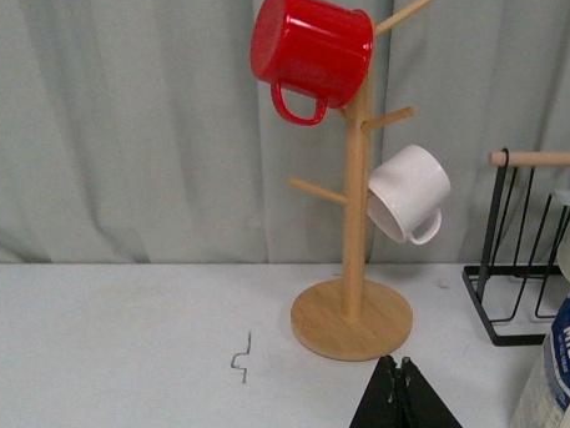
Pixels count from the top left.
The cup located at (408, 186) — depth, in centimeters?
45.0
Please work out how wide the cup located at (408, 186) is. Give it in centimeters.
8.1
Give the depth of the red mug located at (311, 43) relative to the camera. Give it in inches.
13.4
